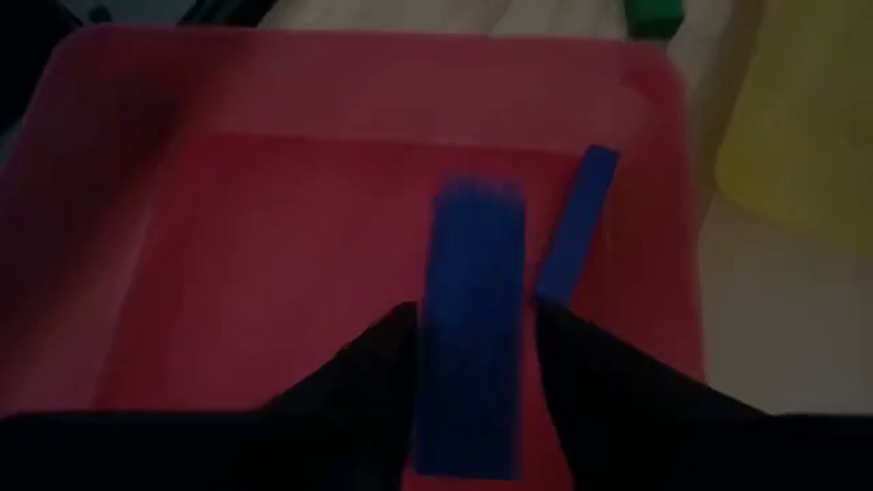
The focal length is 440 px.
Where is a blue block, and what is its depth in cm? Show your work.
Position in the image: (474, 288)
Opposite edges: (423, 329), (520, 332)
Size in pixels = √((520 − 423)² + (332 − 329)²) = 97 px
True size ≈ 2.1 cm
Depth = focal length × true size / size in pixels = 440 × 2.1 / 97 = 9.5 cm
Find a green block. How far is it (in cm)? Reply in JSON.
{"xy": [662, 25], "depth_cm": 23.9}
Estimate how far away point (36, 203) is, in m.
0.179
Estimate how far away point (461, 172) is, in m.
0.227
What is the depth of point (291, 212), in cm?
22.7
